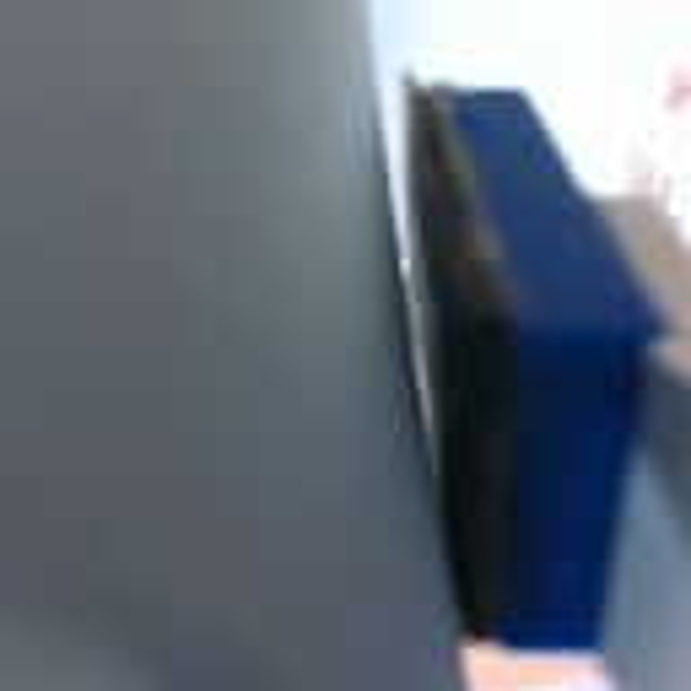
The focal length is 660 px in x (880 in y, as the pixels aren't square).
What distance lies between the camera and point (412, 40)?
82.9 centimetres

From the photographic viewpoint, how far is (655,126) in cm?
81.2

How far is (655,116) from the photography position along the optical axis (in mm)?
810

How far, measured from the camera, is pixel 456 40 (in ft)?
2.712

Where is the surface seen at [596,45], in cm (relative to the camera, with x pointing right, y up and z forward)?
(29.9, 26.7, 80.6)

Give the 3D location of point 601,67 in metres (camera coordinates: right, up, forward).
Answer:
(0.307, 0.249, 0.809)

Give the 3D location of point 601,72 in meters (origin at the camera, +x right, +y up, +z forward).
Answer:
(0.307, 0.244, 0.810)

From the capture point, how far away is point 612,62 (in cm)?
80.6

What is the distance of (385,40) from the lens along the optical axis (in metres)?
0.829

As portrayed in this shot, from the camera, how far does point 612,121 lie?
0.819 meters

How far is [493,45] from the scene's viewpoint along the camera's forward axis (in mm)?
823

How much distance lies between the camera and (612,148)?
82.6 centimetres
